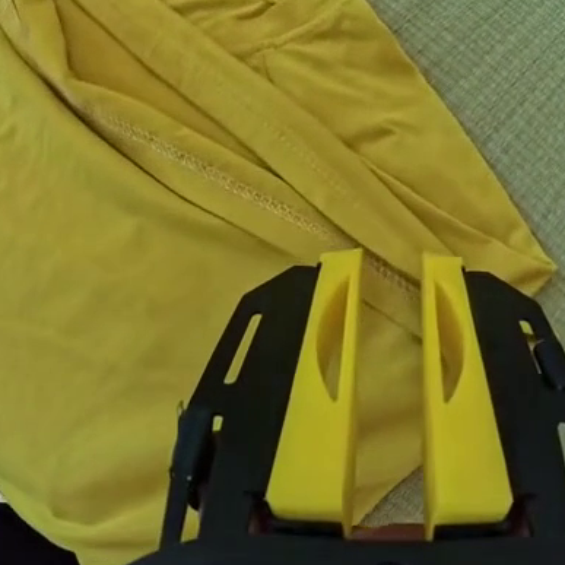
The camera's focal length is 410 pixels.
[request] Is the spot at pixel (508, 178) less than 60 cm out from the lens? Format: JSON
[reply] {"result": true}
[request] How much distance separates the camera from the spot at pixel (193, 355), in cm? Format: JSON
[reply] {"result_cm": 25.6}
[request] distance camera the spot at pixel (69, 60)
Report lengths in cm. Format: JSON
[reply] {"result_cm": 29.3}
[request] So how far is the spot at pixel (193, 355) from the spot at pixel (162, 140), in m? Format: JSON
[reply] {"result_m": 0.141}
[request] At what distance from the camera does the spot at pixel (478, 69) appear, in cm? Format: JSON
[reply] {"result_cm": 26.6}
